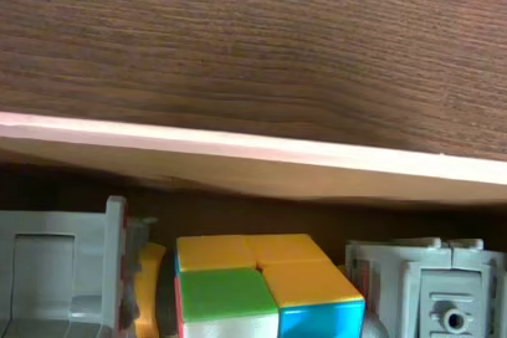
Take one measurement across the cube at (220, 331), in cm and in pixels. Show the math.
True size ≈ 2.7 cm
Edges: (180, 334), (277, 328)
Size in the image = sqrt((277 - 180)^2 + (334 - 328)^2) = 97 px
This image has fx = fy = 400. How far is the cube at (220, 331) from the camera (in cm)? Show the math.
Distance from the camera = focal length * true size / size in the image = 400 * 2.7 / 97 = 11.1 cm
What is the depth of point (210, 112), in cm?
18.6
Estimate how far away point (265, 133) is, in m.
0.185
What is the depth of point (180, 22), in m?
0.189
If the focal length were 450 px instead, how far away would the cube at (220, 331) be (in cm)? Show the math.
Distance from the camera = focal length * true size / size in the image = 450 * 2.7 / 97 = 12.5 cm
